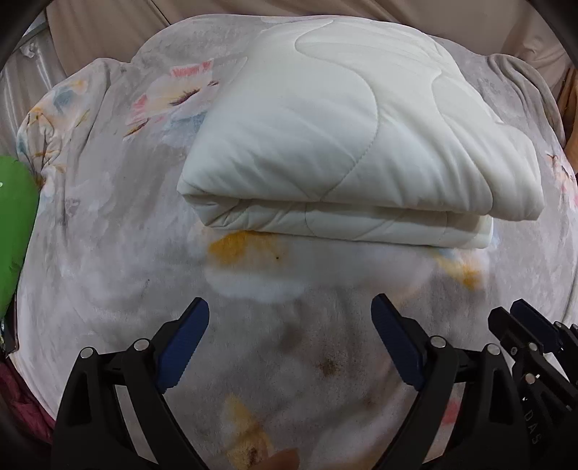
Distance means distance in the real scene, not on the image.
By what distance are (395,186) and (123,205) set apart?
267 millimetres

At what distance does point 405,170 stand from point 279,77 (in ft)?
0.254

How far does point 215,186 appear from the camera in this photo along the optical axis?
106 millimetres

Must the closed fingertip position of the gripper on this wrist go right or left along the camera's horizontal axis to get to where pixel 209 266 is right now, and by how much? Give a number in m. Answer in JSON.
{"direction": "left", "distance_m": 0.065}

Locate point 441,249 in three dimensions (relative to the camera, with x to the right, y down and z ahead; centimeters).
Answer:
(13.4, 1.1, 16.2)

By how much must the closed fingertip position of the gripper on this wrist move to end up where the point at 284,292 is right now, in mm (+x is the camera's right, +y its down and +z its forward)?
(-3, 7, 32)

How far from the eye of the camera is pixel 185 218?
0.636 feet

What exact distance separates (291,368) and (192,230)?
0.466 feet

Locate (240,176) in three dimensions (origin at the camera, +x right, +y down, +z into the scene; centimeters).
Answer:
(-2.3, -2.9, 10.1)

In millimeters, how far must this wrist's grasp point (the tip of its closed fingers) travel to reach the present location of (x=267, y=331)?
44

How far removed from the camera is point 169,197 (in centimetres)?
20.5

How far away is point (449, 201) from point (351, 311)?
101 mm

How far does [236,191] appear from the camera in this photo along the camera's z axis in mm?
110

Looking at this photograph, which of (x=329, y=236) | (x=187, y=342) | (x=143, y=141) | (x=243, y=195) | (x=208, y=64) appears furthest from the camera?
(x=208, y=64)

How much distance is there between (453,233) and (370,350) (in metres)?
0.108

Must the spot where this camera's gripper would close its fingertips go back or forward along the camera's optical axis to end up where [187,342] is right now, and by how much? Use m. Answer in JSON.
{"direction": "back", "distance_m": 0.048}

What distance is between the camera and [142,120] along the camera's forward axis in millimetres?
276

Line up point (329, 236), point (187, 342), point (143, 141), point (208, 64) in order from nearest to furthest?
point (187, 342), point (329, 236), point (143, 141), point (208, 64)

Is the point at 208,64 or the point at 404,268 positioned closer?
the point at 404,268

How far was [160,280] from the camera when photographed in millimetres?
172

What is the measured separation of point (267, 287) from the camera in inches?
6.50

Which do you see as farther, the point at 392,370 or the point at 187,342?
the point at 392,370

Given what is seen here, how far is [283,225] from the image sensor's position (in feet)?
0.493

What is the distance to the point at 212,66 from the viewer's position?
1.013 ft

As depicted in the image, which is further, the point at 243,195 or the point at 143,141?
the point at 143,141

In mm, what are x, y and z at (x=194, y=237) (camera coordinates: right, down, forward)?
(-83, 1, 186)

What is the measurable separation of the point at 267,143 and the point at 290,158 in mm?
13
